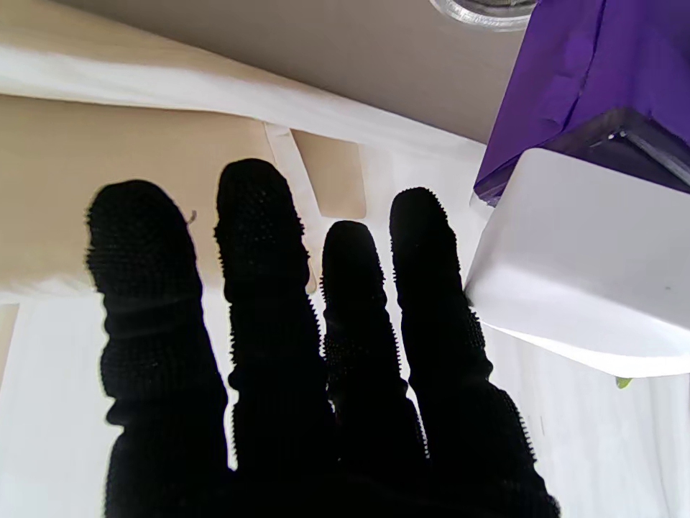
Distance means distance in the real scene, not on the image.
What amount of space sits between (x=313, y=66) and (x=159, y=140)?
0.647 ft

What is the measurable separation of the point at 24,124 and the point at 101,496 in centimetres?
35.7

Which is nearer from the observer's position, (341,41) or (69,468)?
(69,468)

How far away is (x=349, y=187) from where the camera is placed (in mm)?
512

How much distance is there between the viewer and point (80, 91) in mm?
398

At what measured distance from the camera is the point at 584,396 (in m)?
0.623

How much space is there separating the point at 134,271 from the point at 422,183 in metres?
0.523

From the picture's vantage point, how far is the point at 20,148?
0.387 metres

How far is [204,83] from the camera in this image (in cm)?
44.1

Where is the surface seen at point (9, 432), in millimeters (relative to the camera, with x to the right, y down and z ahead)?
(-269, 139, 320)

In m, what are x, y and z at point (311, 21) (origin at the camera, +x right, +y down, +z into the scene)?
(-0.034, -0.245, 0.404)

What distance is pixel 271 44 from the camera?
438 millimetres

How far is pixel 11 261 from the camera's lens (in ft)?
1.172

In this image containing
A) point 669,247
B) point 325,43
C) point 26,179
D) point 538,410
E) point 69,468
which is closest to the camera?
point 669,247

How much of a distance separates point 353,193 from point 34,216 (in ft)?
1.102

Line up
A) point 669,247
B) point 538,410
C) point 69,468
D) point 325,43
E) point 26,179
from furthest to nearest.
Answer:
point 538,410, point 325,43, point 26,179, point 69,468, point 669,247

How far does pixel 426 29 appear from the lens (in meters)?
0.402

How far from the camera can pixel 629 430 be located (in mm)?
651

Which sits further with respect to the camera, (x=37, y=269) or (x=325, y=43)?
(x=325, y=43)

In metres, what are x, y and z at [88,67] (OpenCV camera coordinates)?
(-0.260, -0.194, 0.401)

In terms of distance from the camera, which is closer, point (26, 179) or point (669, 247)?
point (669, 247)

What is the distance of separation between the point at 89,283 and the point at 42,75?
0.210 m

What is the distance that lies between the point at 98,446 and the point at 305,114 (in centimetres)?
40.6
